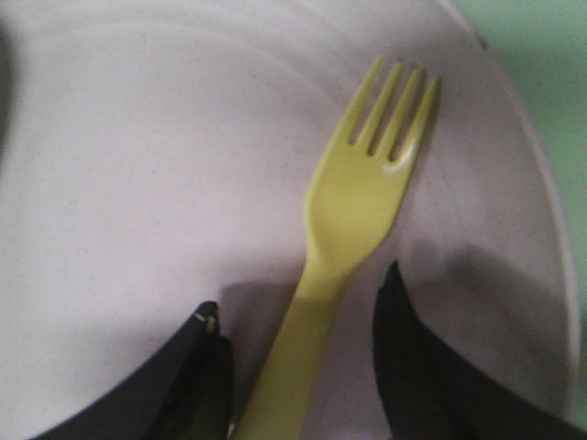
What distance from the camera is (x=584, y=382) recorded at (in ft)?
0.430

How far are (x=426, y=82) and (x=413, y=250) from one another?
0.152 ft

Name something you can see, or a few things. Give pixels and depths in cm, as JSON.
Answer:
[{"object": "fork", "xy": [353, 206], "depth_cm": 12.6}]

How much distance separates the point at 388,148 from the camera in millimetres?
125

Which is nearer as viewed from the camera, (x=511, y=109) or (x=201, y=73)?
(x=511, y=109)

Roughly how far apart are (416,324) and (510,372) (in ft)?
0.113

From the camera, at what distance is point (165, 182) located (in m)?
0.138

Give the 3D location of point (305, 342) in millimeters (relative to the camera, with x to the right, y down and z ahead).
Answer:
(4, 35, 120)

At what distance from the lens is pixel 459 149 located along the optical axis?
120mm

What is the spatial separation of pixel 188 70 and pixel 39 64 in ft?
0.152

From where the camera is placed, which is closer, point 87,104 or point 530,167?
point 530,167

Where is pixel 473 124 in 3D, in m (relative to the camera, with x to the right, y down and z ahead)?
(0.048, -0.022, 0.118)

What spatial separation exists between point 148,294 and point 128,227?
21 millimetres

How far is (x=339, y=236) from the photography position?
0.125 metres

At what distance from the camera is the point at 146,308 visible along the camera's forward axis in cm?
13.7

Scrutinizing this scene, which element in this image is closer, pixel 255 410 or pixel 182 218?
pixel 255 410

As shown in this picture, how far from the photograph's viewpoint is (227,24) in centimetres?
13.9

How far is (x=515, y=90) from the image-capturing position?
0.441 ft
